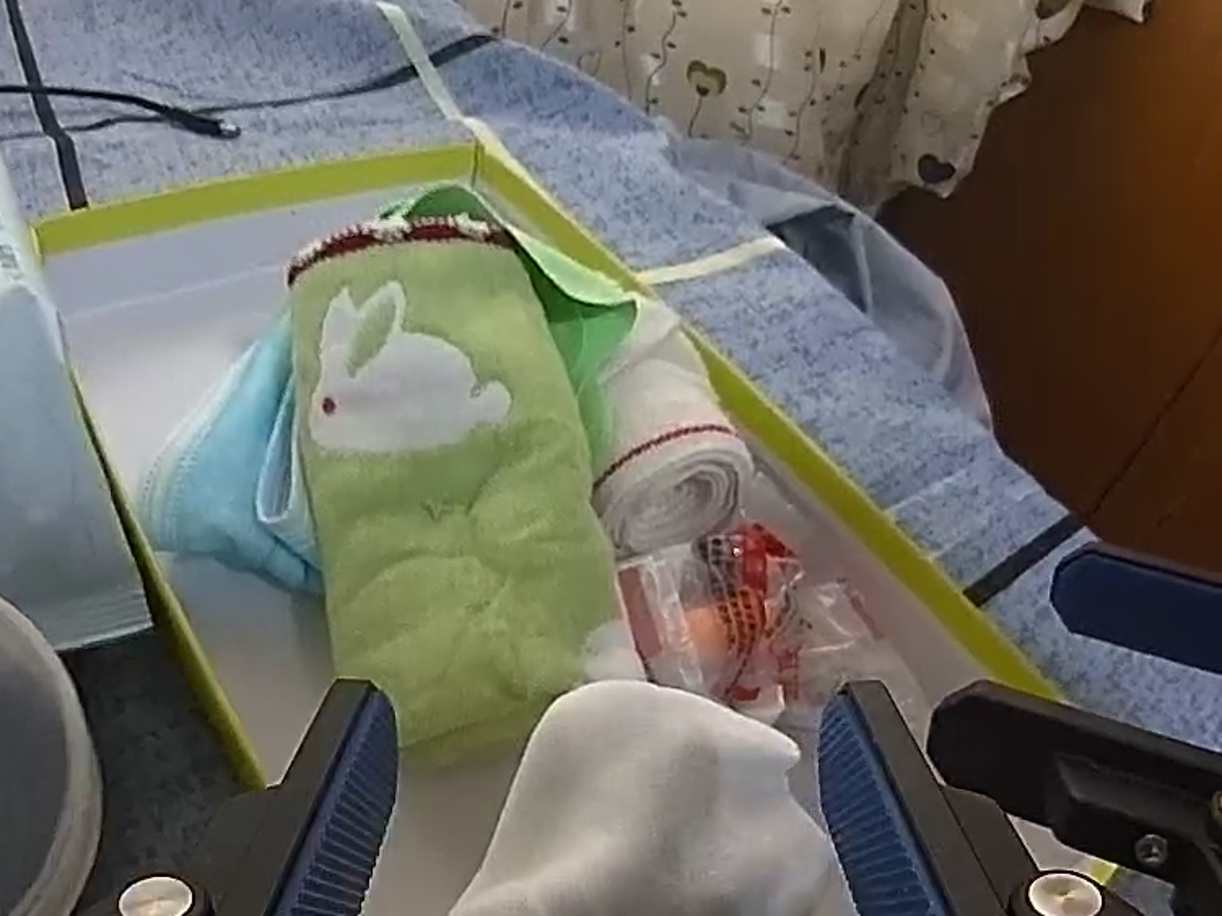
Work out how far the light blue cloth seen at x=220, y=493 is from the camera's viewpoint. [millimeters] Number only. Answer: 203
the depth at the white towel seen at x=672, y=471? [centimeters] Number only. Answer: 21.7
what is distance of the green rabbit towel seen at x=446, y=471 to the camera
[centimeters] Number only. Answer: 19.8
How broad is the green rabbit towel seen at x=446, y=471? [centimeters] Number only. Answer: 5.8
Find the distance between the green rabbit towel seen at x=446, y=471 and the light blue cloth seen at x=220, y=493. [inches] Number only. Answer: 2.0
